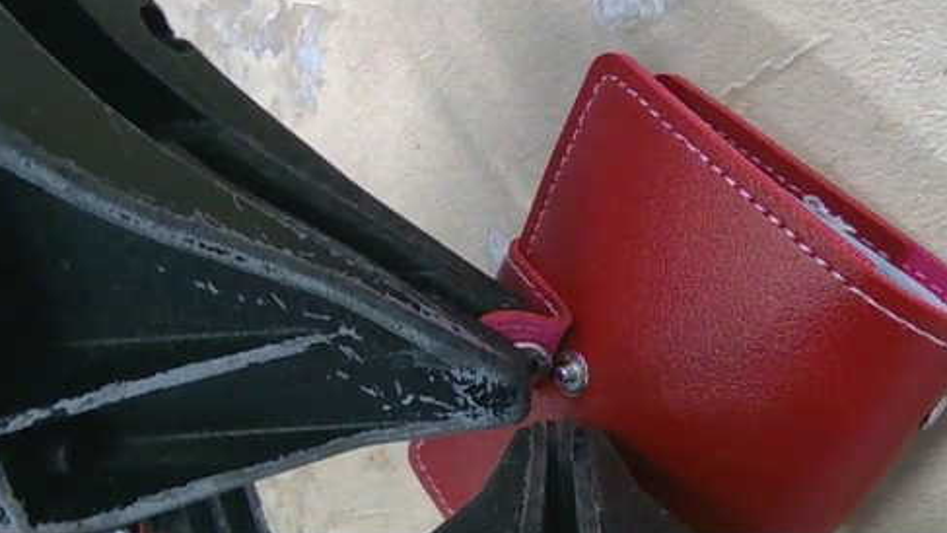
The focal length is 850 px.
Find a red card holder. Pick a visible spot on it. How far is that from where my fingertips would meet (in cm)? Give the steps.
Where the fingertips would meet: pixel (564, 404), depth ≈ 14.8 cm
Red card holder: pixel (769, 325), depth ≈ 12.4 cm
Ahead = object depth − fingertip depth = 12.4 − 14.8 = -2.4 cm
Right of the fingertips ≈ 3.0 cm
Down from the fingertips ≈ -1.6 cm
Distance = √(ahead² + right² + down²) = √((-2.4)² + 3.0² + (-1.6)²) = 4.2 cm
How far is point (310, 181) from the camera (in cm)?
13.3
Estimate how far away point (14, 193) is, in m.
0.103
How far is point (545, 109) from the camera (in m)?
0.188
